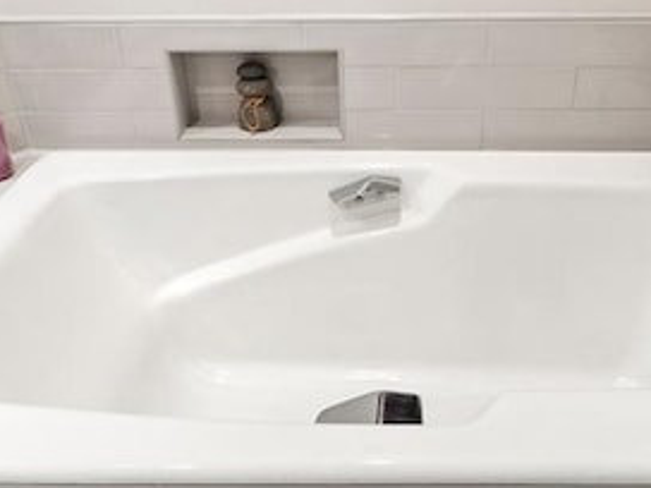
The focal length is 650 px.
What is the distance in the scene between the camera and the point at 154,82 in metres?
1.42

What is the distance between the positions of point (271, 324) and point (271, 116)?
1.52 ft

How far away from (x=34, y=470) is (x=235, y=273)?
686 millimetres

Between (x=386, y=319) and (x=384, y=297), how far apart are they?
0.05 meters

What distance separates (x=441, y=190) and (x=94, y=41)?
0.78 metres

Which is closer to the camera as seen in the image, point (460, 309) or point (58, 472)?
point (58, 472)

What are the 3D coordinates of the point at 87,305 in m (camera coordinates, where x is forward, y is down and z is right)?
(1.36, 0.11, -0.46)

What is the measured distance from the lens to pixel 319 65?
143 centimetres

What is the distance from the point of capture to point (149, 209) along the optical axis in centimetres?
144

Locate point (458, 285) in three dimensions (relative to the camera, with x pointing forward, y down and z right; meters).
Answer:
(1.40, 0.09, 0.29)

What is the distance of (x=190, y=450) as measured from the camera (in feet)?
2.62

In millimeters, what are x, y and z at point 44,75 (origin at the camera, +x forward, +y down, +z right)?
(1438, -364, -587)

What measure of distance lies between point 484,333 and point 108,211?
0.85 m

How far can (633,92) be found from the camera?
4.23ft

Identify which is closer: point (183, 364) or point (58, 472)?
point (58, 472)

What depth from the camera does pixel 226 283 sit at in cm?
145

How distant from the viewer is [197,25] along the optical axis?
4.39ft

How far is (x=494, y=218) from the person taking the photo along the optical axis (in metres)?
1.33

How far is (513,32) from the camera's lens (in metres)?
1.26

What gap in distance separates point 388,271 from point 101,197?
0.62 m

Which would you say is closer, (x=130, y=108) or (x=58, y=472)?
(x=58, y=472)
